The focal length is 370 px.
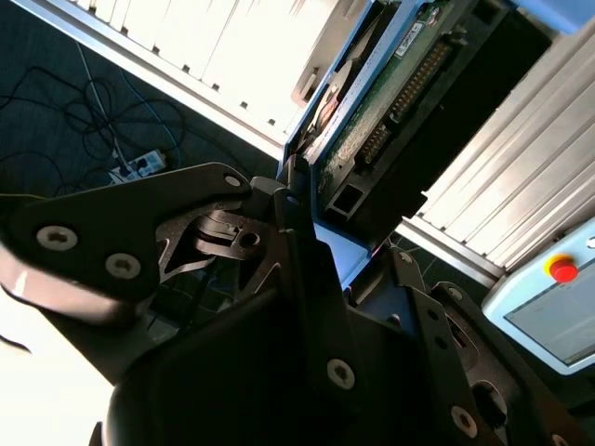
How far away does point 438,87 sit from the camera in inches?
4.36

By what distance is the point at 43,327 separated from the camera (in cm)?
6.4

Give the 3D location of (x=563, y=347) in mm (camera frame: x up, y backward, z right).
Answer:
(-198, -567, 417)

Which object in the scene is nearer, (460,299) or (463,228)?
(460,299)

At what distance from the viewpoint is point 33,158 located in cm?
141.7

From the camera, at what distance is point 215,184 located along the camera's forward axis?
0.347 feet

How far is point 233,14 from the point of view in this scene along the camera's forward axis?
407 mm

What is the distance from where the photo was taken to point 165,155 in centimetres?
138.0

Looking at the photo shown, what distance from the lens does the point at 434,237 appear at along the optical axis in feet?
1.731

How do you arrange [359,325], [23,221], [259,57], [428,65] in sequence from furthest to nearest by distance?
1. [259,57]
2. [428,65]
3. [359,325]
4. [23,221]

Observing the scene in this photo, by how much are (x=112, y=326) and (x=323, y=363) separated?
0.040m

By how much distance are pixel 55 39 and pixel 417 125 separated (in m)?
1.490

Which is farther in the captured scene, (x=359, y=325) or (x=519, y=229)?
(x=519, y=229)

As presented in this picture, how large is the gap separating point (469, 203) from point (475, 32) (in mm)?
437

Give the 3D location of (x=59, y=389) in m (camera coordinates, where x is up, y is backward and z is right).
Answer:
(-0.031, -0.066, -0.043)

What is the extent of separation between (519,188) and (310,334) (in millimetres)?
507

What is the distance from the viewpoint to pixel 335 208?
13.3 cm

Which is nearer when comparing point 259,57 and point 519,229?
point 259,57

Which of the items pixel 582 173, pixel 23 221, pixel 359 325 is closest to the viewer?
pixel 23 221

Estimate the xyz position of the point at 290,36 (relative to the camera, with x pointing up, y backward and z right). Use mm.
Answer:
(209, -414, -7)

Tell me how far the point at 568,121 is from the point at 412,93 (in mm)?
440

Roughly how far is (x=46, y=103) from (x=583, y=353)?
1.666 meters

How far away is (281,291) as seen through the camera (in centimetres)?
8.6
